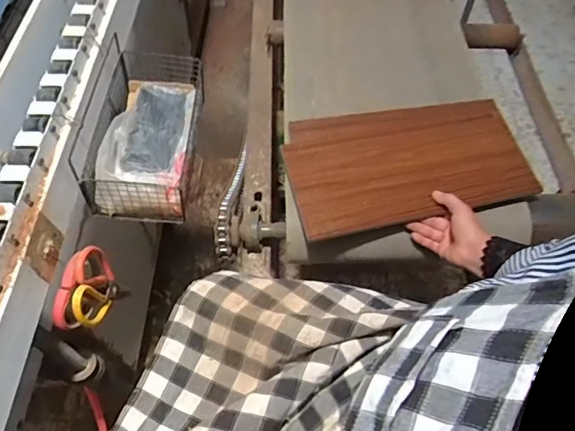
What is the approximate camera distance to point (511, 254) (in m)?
0.598

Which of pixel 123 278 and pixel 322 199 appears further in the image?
pixel 123 278

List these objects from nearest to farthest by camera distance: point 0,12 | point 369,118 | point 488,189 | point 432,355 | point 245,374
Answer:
point 432,355 < point 245,374 < point 0,12 < point 488,189 < point 369,118

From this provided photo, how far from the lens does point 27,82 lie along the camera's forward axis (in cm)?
66.6

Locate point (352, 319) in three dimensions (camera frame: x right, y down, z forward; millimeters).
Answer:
(79, 126, 544)

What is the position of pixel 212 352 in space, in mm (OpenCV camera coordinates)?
(-96, 176, 576)

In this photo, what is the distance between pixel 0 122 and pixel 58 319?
27.9 centimetres

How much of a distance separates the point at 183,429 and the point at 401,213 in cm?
43.2

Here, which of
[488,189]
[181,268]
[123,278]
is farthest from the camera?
[181,268]

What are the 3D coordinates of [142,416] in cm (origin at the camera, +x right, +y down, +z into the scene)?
(-17.7, 24.6, 54.8)

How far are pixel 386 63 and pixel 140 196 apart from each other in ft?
2.305

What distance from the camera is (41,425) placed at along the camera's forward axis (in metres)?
1.177

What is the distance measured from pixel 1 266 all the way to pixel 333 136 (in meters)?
0.543

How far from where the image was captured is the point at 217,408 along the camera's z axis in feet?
1.764

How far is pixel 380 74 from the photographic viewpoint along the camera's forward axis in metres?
1.051

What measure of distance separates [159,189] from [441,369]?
0.434m

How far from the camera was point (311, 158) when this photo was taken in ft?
2.532

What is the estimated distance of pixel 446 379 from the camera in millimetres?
300

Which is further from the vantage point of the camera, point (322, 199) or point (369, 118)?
point (369, 118)

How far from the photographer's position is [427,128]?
79.8 centimetres

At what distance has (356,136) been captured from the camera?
798 mm

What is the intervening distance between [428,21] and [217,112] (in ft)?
3.353
